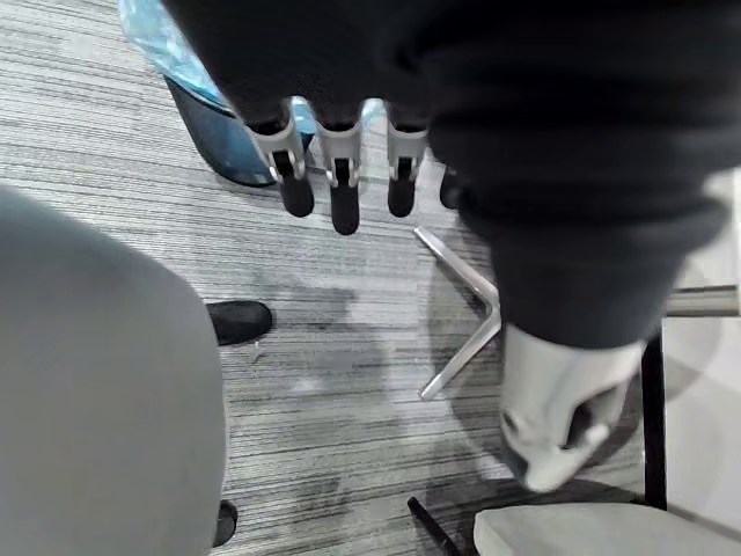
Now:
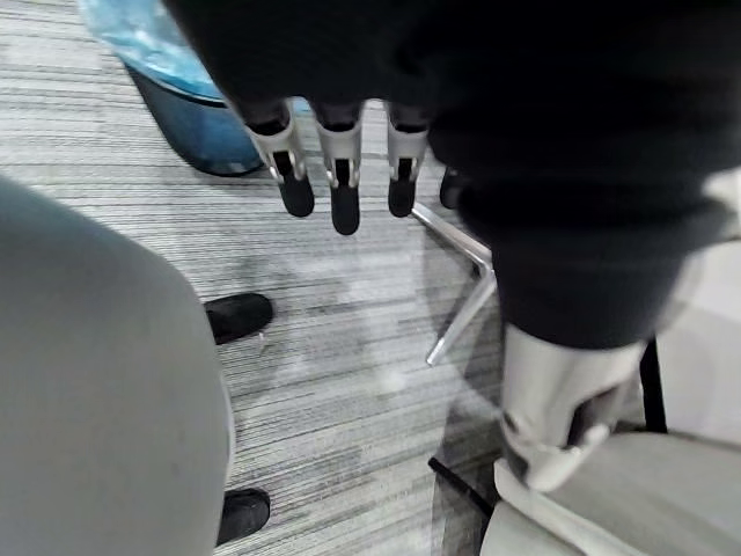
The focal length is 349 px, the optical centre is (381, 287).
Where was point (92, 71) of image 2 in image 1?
[135, 72]
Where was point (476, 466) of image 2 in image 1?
[458, 513]
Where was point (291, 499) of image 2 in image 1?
[260, 518]
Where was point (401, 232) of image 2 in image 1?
[411, 260]
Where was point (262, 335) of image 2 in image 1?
[257, 344]
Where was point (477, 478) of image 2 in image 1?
[457, 527]
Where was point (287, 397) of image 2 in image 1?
[272, 411]
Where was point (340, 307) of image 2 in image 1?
[340, 327]
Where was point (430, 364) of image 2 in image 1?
[423, 398]
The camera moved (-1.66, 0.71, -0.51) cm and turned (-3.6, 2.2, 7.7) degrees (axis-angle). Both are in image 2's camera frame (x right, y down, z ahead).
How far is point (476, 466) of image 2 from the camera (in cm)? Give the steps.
In image 1: (458, 513)
Lens distortion: small
Without the rotation = (458, 513) rotated by (3.6, -2.2, -7.7) degrees = (468, 471)
Disparity in x = 468 − 476 = -8 px, too small to triangulate
Depth ≈ 71.2 cm
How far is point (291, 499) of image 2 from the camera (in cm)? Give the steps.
In image 1: (260, 518)
Lens distortion: small
Without the rotation = (260, 518) rotated by (3.6, -2.2, -7.7) degrees = (280, 505)
Disparity in x = 280 − 291 = -11 px
Pixels from centre = 280 − 381 = -101 px
Depth = (focal length × move right − pixels from centre × move ahead) / disparity = (349 × (-1.66) − (-101) × (-0.51)) / (-11) = (-579.34 − 51.51) / (-11) = -630.85 / (-11) = 57.4 cm
